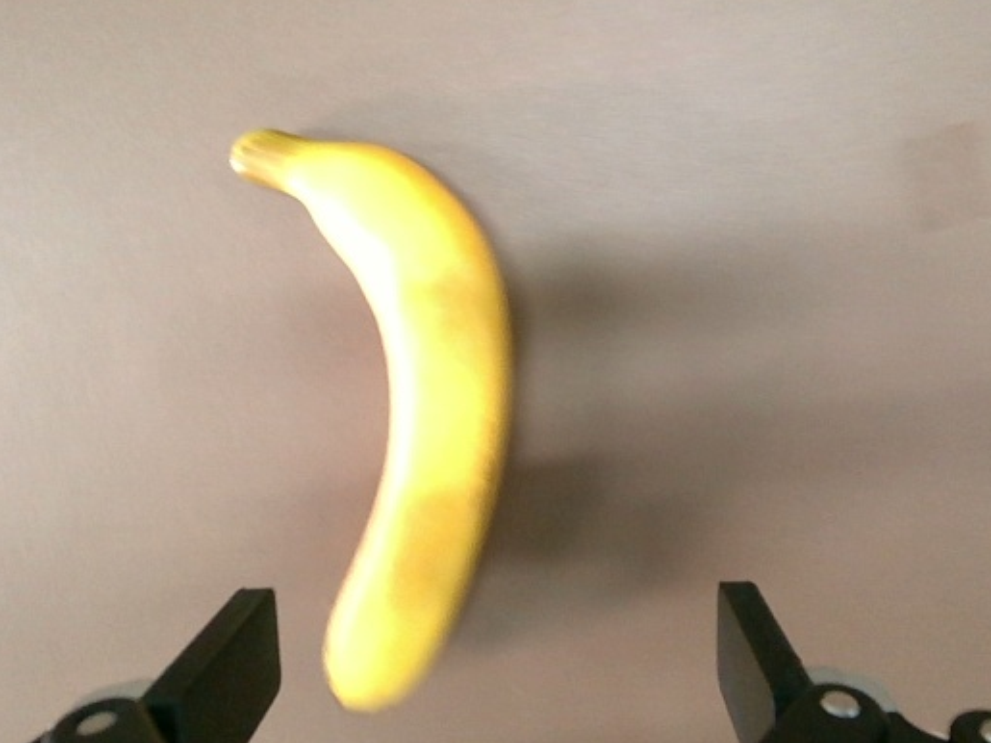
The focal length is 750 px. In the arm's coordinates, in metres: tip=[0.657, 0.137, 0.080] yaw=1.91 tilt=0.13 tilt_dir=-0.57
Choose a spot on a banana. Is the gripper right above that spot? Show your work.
Banana: pixel (416, 253)
Spot straight below the gripper: (544, 461)
Gap right in the image ≈ -0.032 m
Gap up in the image ≈ 0.073 m
Image right, in the arm's axes = (cos(yaw), sin(yaw)) = (cos(1.91), sin(1.91)) = (-0.333, 0.943)
Image up, in the arm's axes = (-sin(yaw), cos(yaw)) = (-0.943, -0.333)
Move = gap right · image right + gap up · image up = -0.032 · (-0.333, 0.943) + 0.073 · (-0.943, -0.333) = (-0.058, -0.054) m
Target = tip + move = (0.657, 0.137) + (-0.058, -0.054) = (0.599, 0.083) m
Distance to move = √((-0.058)² + (-0.054)²) = 0.079 m
Lined up (within 0.02 m)? 0.079 ≥ 0.02, so no
